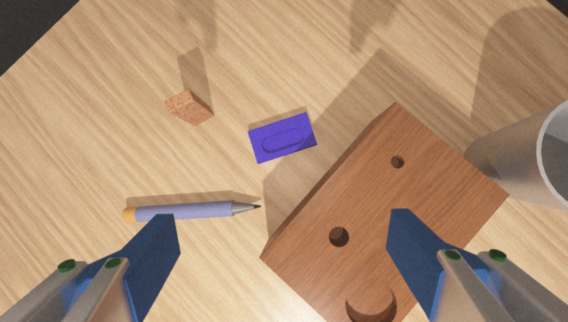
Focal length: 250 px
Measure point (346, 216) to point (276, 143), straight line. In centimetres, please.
approximately 11.0 cm
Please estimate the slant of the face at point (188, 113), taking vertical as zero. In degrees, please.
approximately 0 deg
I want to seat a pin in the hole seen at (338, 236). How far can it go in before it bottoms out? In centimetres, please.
approximately 2.8 cm
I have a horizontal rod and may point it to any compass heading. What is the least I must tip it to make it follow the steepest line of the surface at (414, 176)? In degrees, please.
approximately 0 deg
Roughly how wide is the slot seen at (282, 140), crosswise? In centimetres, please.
approximately 1.8 cm
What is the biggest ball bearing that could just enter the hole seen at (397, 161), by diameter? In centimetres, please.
approximately 1.1 cm
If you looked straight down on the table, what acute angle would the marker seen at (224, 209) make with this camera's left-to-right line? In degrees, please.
approximately 4 deg
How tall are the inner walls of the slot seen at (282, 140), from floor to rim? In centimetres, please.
approximately 0.4 cm
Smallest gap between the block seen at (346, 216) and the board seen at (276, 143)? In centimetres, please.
approximately 2.7 cm
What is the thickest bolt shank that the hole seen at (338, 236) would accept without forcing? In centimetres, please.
approximately 1.6 cm
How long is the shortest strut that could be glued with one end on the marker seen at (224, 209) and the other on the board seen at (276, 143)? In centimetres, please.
approximately 4.2 cm
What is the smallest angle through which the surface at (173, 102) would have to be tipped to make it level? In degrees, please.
approximately 0 deg
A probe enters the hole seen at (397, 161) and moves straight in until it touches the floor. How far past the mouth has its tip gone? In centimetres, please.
approximately 1.1 cm
